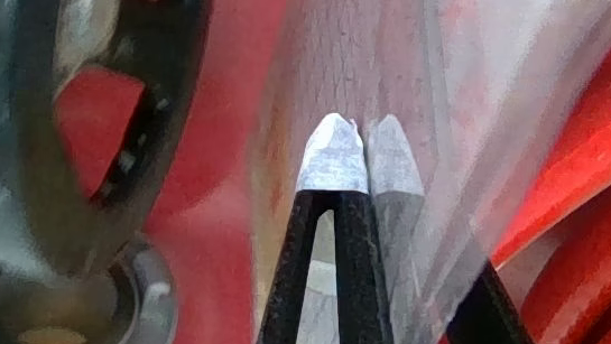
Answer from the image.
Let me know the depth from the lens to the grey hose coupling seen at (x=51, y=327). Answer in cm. Approximately 32.6 cm.
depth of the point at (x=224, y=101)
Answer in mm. 288 mm, roughly.
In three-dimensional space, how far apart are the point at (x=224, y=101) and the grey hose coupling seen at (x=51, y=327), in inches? Approximately 5.2 in.
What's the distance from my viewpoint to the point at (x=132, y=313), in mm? Somewhere near 328 mm.
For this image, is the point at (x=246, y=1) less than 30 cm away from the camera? Yes
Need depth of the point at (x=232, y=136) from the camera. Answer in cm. Somewhere near 30.4 cm.
